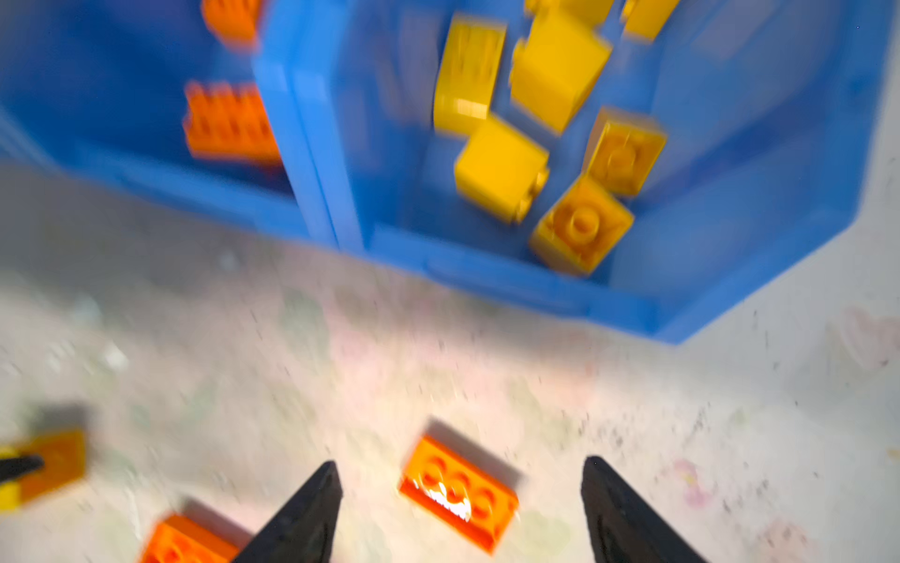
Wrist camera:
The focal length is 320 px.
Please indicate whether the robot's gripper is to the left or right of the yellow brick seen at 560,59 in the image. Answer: Left
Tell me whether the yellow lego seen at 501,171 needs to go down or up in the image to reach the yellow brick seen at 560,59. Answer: Up
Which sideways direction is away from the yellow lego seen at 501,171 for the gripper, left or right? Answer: Left
